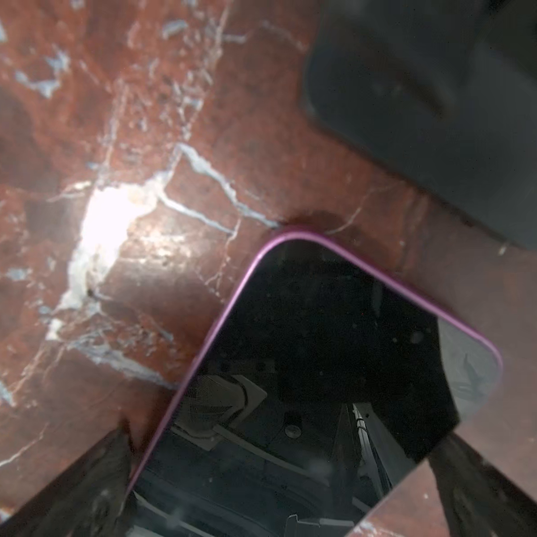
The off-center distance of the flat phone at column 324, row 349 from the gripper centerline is 0.011 m to the right.
